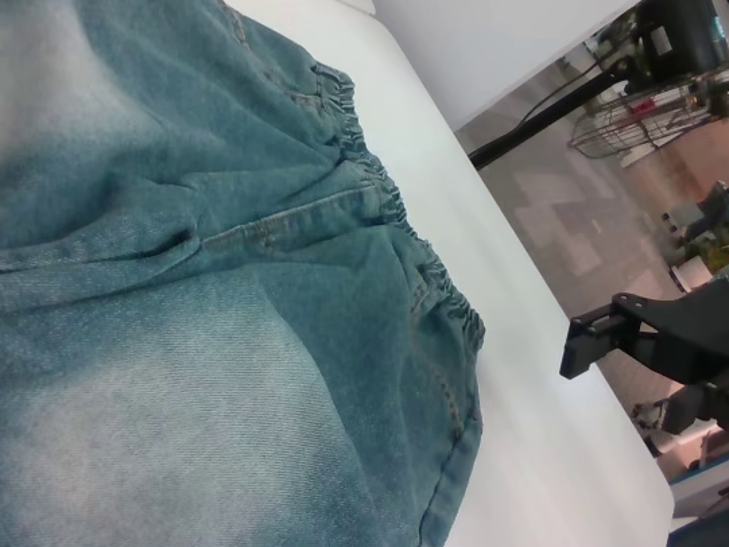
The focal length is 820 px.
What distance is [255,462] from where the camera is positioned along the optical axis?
0.334 meters

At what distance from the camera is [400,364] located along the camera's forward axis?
0.468m

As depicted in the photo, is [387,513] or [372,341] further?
[372,341]

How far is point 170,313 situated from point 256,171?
0.505 feet

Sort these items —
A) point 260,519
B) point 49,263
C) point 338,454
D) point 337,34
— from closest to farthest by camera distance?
point 49,263 < point 260,519 < point 338,454 < point 337,34

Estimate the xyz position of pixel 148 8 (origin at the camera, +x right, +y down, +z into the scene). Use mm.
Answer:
(-119, -147, 450)

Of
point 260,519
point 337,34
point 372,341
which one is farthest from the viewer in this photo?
point 337,34

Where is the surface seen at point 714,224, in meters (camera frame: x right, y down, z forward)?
(1.927, -0.273, 4.646)

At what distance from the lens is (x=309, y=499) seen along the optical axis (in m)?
0.348

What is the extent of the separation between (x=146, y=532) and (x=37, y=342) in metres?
0.073

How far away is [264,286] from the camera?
1.240ft

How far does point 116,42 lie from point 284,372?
19.1cm

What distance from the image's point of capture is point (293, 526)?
0.334 metres

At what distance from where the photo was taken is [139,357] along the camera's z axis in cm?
29.9

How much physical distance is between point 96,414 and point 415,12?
72.7 centimetres

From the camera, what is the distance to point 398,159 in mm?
689

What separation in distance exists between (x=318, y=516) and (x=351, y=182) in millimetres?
249

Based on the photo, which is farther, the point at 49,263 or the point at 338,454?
the point at 338,454

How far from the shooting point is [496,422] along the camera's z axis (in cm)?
56.3

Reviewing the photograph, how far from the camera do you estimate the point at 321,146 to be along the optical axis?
1.781 ft

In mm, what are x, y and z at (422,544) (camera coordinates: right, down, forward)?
(28, 131, 401)

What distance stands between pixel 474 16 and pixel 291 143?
1.472ft
